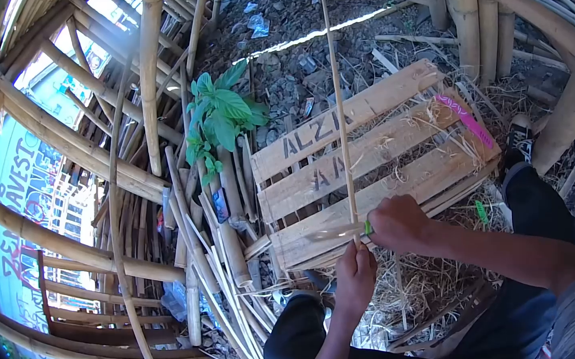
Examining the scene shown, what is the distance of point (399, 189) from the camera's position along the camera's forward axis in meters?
0.50

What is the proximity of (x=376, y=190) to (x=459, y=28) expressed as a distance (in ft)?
2.08

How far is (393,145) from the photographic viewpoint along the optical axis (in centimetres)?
53.1

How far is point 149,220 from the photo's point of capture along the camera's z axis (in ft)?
5.09

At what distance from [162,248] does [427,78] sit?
5.723 feet

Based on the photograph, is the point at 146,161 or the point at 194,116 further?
the point at 146,161

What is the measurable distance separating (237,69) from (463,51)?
1005 millimetres

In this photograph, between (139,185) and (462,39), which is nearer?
(462,39)

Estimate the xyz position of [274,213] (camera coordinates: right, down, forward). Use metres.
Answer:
(-0.036, 0.090, 0.642)

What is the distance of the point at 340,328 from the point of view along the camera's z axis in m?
0.33

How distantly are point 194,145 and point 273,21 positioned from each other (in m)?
1.26

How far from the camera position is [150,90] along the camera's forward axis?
77.1 cm

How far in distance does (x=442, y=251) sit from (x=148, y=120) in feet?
3.56

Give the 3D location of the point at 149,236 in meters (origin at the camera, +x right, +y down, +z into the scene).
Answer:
(-1.008, 0.423, 1.551)

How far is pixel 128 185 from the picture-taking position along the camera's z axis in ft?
4.11

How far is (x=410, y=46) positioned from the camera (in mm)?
1022

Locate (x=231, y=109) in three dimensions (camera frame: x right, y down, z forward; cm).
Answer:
(-26.8, -31.4, 109.3)

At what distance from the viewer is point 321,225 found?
22.22 inches

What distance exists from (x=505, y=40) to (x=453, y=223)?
0.74m

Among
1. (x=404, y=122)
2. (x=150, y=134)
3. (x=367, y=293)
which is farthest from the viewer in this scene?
(x=150, y=134)

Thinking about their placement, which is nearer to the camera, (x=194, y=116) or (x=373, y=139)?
(x=373, y=139)

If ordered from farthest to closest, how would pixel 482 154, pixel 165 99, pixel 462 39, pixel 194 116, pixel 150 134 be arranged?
pixel 165 99 → pixel 194 116 → pixel 150 134 → pixel 462 39 → pixel 482 154

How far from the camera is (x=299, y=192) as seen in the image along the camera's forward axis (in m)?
0.62
